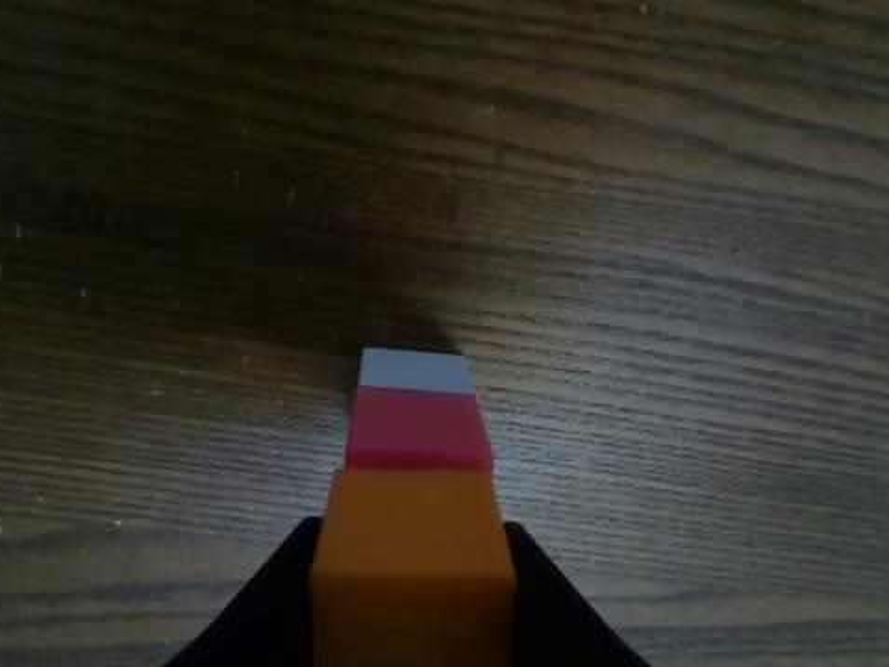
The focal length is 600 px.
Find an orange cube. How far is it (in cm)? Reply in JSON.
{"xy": [410, 573], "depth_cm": 7.5}
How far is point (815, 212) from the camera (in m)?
0.144
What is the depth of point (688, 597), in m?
0.176
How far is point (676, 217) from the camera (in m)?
0.144
